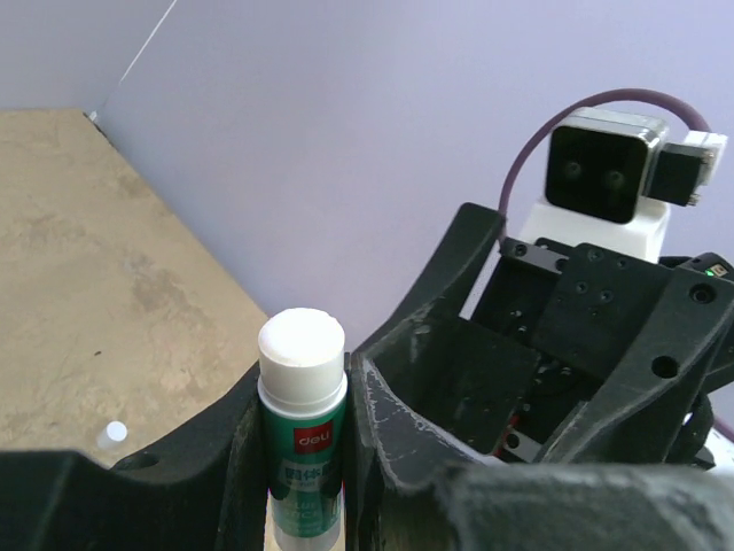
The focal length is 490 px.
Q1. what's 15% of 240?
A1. 15% of 240 is 36.

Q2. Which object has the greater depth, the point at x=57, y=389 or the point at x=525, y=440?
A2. The farther one is the point at x=57, y=389.

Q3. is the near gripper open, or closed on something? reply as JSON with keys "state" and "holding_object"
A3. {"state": "closed", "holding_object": true}

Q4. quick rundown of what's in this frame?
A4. A wrist camera looks out over a tan, slightly stained surface beside a pale lavender-grey wall. Black gripper fingers at the bottom hold a green-and-white Deli glue stick with a white cap. On the right is another black gripper with a boxy camera and a purple-brown cable, and a small white cylindrical piece lies on the surface to the left.

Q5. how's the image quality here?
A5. Evenly lit, a bit soft and grainy

